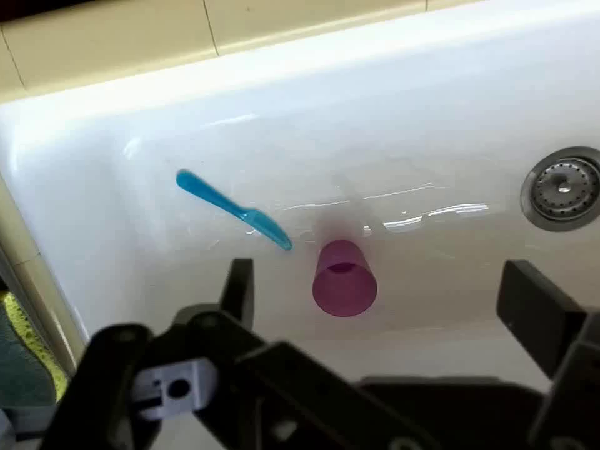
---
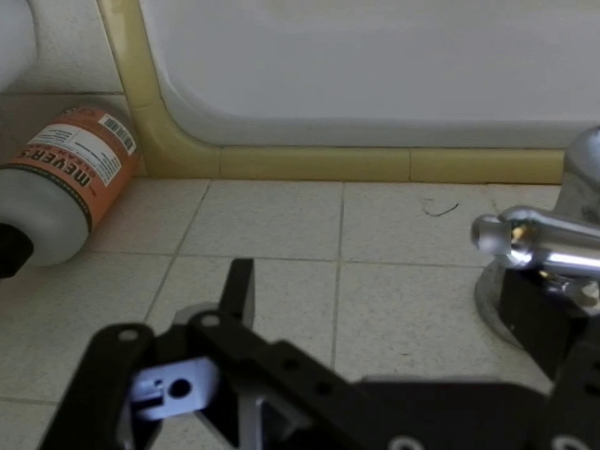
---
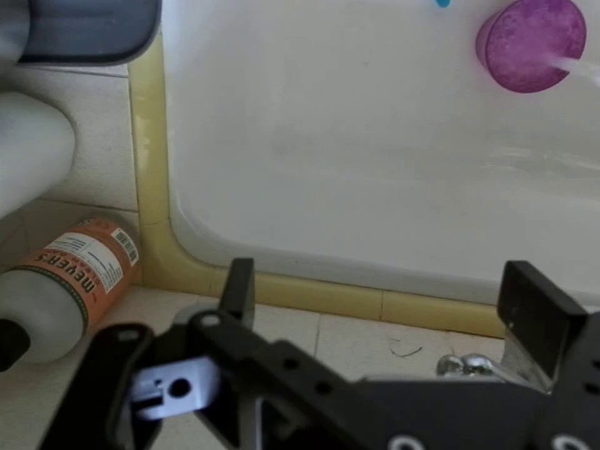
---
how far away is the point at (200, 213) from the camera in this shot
0.403 m

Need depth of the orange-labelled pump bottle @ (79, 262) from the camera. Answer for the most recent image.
0.317 m

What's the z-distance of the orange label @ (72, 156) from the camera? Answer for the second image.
0.286 m

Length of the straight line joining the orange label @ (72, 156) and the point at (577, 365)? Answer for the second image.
0.286 m

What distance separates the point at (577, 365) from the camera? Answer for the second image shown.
0.093 m

